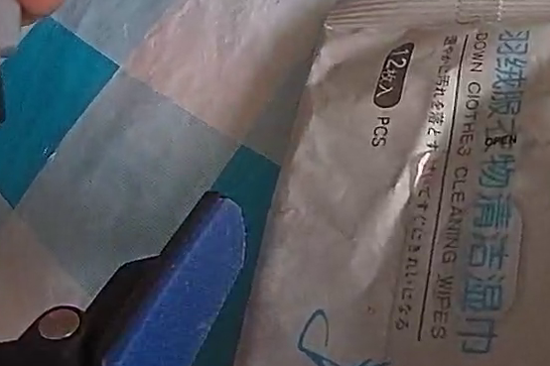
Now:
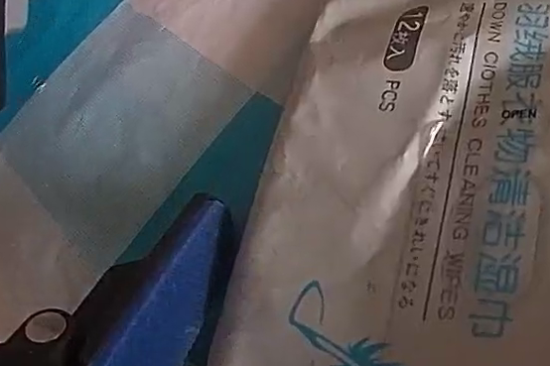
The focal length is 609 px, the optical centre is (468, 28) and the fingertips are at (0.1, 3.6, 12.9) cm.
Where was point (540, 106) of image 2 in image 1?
[520, 132]
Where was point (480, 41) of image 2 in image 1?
[462, 72]
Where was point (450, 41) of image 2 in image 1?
[435, 74]
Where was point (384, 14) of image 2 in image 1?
[374, 53]
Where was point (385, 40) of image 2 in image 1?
[375, 78]
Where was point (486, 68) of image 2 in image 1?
[470, 98]
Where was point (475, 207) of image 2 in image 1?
[461, 232]
